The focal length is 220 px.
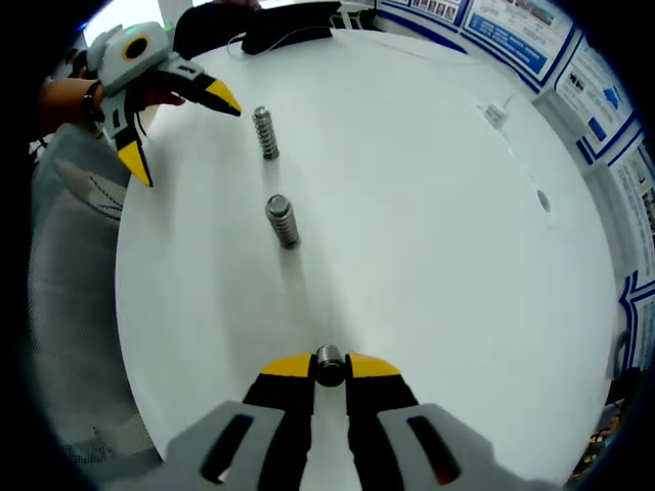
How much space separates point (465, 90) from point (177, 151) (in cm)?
52.9

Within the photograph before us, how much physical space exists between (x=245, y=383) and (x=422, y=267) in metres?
0.168

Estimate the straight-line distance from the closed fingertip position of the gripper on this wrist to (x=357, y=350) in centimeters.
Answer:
2.7

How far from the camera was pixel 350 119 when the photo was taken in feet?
0.715

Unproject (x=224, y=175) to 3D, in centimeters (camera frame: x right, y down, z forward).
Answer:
(-10.5, -7.7, 18.6)

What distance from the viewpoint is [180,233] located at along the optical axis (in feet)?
0.543

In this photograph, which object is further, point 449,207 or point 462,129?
point 462,129

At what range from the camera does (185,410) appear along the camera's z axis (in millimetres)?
116

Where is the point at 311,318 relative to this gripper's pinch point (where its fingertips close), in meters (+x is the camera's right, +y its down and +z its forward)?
(-0.018, -0.014, 0.026)

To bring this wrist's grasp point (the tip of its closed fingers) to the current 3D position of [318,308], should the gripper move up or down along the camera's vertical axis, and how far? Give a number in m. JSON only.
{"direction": "up", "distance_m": 0.021}

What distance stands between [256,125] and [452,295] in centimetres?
21.9

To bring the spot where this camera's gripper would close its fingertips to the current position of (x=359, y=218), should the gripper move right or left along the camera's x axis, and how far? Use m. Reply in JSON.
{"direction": "right", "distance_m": 0.020}

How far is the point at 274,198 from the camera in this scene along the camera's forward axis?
0.114 meters

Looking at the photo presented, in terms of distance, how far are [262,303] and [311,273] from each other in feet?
0.143

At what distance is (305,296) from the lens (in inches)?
6.13

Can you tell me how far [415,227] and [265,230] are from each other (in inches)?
5.00

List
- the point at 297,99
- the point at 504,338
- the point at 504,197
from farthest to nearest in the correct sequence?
the point at 297,99
the point at 504,197
the point at 504,338

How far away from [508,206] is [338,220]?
21.8cm

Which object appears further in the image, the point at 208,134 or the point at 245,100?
the point at 245,100

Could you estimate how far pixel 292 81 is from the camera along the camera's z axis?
24.6 centimetres

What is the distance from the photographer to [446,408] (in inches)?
5.10

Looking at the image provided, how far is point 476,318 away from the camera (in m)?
0.155

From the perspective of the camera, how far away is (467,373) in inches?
5.49

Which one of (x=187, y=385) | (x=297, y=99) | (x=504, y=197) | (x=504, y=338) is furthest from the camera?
(x=297, y=99)

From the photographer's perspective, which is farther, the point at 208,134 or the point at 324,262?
the point at 208,134

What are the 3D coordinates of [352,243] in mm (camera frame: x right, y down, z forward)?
(17, -7, 170)

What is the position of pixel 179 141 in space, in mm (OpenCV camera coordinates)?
(-198, -146, 203)
